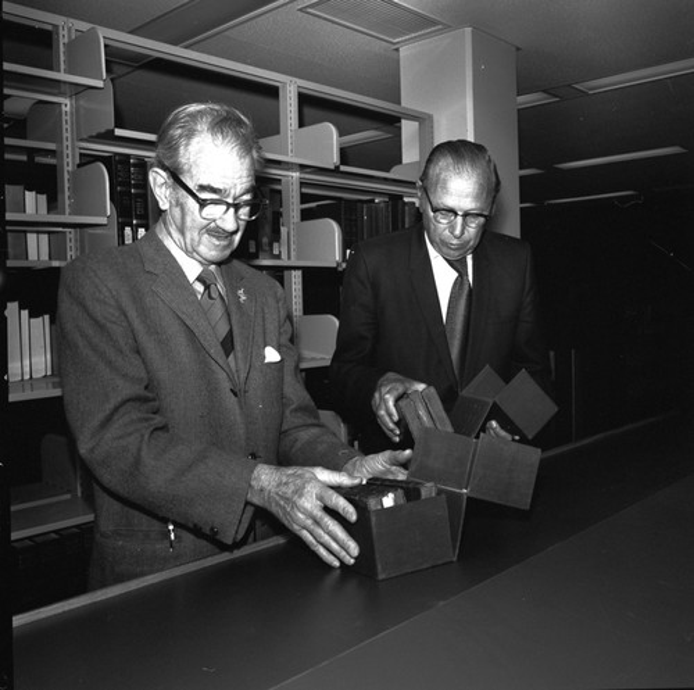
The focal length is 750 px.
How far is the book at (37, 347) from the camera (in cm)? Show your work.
Edges: (37, 317), (39, 378)
Physical span ≈ 23.6 cm
Apparent span = sqrt((39 - 37)^2 + (378 - 317)^2) = 61 px
Depth = focal length * physical span / apparent span = 750 * 23.6 / 61 = 290.2 cm
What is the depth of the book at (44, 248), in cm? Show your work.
Edges: (43, 232), (43, 261)
Physical span ≈ 12.2 cm
Apparent span = 261 - 232 = 29 px
Depth = focal length * physical span / apparent span = 750 * 12.2 / 29 = 315.5 cm
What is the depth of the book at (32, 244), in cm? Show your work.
Edges: (31, 232), (33, 261)
Physical span ≈ 12.2 cm
Apparent span = sqrt((33 - 31)^2 + (261 - 232)^2) = 29 px
Depth = focal length * physical span / apparent span = 750 * 12.2 / 29 = 315.5 cm
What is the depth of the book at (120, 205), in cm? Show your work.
Edges: (117, 154), (125, 244)
Physical span ≈ 33.5 cm
Apparent span = sqrt((125 - 117)^2 + (244 - 154)^2) = 90 px
Depth = focal length * physical span / apparent span = 750 * 33.5 / 90 = 279.2 cm
